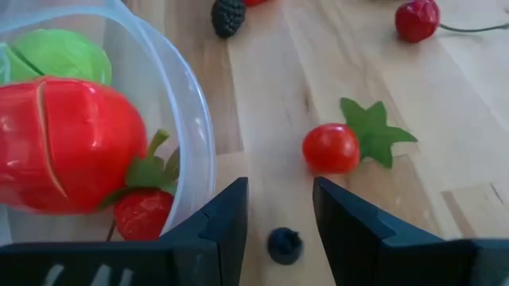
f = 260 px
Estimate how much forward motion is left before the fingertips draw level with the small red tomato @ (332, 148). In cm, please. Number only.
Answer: 1.1
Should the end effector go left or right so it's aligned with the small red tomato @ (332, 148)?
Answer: right
